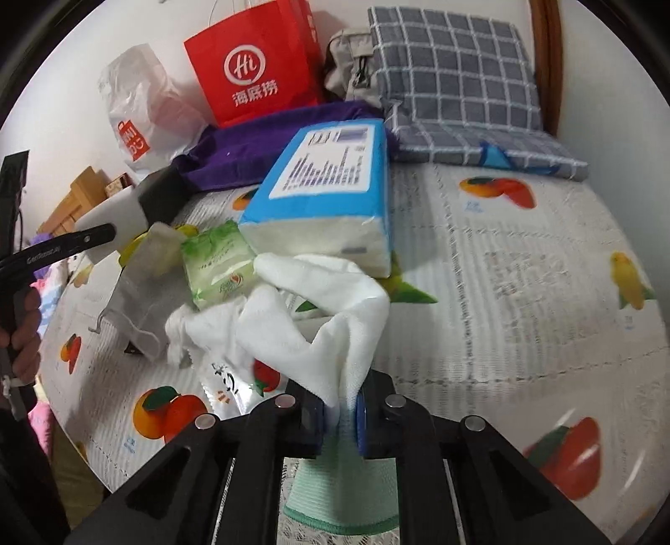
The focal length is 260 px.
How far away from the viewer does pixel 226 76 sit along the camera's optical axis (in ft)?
1.090

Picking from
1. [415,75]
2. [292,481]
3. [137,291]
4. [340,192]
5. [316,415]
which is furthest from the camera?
[415,75]

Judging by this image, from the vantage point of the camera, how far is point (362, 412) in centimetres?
7.9

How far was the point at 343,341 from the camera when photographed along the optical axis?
11.0 cm

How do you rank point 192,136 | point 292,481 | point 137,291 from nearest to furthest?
point 292,481, point 137,291, point 192,136

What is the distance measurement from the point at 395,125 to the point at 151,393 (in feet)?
1.185

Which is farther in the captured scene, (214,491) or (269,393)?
(269,393)

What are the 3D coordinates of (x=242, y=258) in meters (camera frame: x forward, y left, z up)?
(0.173, 0.070, 0.019)

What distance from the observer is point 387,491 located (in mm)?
85

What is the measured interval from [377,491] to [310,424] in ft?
0.176

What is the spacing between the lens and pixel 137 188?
0.261m

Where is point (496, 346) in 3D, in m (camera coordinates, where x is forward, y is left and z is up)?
(0.126, -0.090, -0.035)

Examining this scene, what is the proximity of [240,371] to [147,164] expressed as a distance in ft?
1.885

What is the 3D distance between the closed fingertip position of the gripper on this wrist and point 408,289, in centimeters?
6.3

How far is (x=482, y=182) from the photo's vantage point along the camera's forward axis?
8.61 inches

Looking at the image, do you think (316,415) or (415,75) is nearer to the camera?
(316,415)

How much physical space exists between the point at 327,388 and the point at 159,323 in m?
0.161

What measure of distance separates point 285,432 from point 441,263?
0.478 ft

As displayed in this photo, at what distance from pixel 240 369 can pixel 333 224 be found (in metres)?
0.096

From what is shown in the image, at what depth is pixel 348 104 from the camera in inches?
14.19

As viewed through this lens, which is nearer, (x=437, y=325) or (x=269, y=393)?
(x=269, y=393)

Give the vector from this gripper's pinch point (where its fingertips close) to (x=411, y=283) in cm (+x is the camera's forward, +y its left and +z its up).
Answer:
(3.6, -4.5, 3.8)

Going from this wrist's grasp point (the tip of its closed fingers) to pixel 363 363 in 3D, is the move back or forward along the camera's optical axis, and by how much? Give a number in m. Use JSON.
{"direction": "back", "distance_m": 0.027}

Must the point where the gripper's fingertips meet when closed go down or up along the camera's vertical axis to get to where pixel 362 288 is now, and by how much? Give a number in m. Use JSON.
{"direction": "up", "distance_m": 0.035}

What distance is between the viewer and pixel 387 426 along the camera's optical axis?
0.240 feet

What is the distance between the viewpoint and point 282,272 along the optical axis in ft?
0.475

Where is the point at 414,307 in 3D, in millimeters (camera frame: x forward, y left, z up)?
(154, -45, -13)
